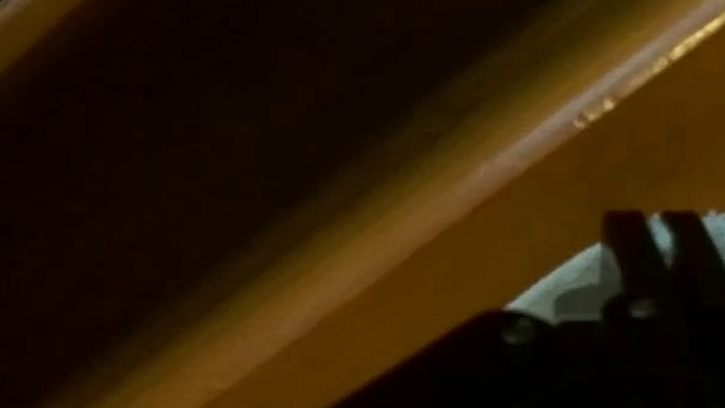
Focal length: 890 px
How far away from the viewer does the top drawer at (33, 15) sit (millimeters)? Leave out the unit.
294
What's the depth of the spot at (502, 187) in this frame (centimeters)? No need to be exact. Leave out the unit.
18
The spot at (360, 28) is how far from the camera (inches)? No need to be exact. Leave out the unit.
17
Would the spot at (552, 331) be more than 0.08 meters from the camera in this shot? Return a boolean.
True
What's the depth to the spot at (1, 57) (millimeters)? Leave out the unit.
300
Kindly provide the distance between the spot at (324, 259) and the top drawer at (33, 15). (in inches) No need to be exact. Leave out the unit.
6
